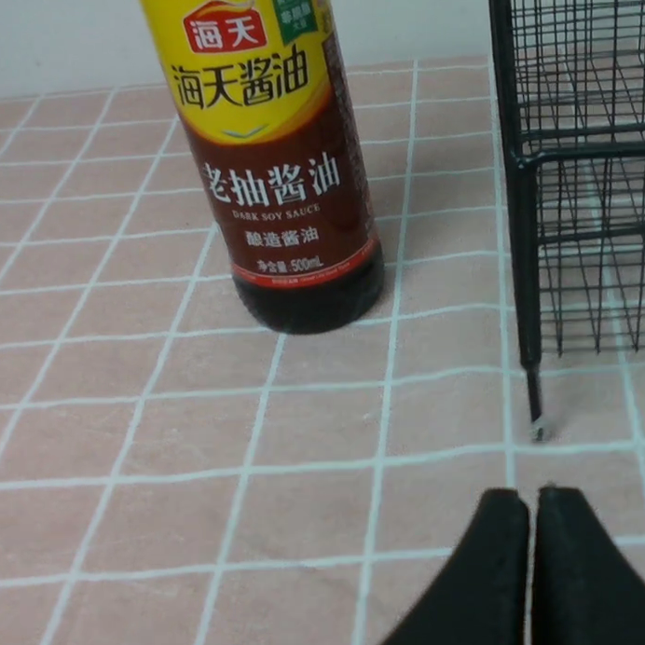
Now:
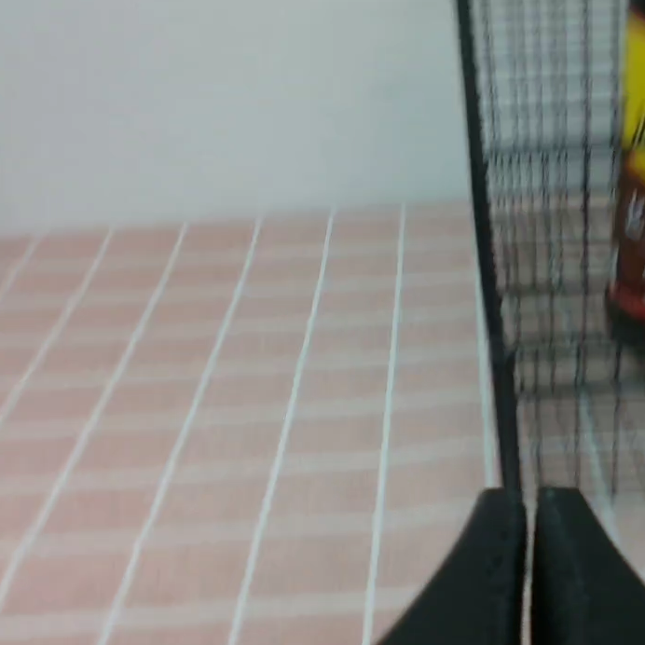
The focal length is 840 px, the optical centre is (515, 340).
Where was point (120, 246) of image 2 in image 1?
[121, 108]
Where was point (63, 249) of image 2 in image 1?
[63, 111]
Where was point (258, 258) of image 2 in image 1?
hidden
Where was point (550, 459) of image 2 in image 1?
[572, 314]
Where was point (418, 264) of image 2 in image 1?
[431, 126]
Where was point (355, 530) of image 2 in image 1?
[368, 382]
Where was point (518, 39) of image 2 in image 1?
out of view
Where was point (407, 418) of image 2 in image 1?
[421, 275]
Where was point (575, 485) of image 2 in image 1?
[596, 340]
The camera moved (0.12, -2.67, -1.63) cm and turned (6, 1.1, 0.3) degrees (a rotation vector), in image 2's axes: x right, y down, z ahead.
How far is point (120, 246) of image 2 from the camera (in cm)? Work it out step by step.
Match in image 1: (121, 108)
Lens distortion: small
Without the rotation = (121, 108) rotated by (-6, -1.1, -0.3) degrees = (109, 201)
Shift in y = 201 - 246 = -45 px
Pixels from centre = 201 - 340 = -139 px
Depth = (focal length × move down - pixels from centre × move ahead) / shift = (840 × (-2.67) - (-139) × (-1.63)) / (-45) = (-2242.8 - 226.57) / (-45) = -2469.37 / (-45) = 54.9 cm
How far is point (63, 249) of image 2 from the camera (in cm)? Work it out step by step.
Match in image 1: (63, 111)
Lens distortion: small
Without the rotation = (63, 111) rotated by (-6, -1.1, -0.3) degrees = (52, 204)
Shift in y = 204 - 249 = -45 px
Pixels from centre = 204 - 340 = -136 px
Depth = (focal length × move down - pixels from centre × move ahead) / shift = (840 × (-2.67) - (-136) × (-1.63)) / (-45) = (-2242.8 - 221.68) / (-45) = -2464.48 / (-45) = 54.8 cm
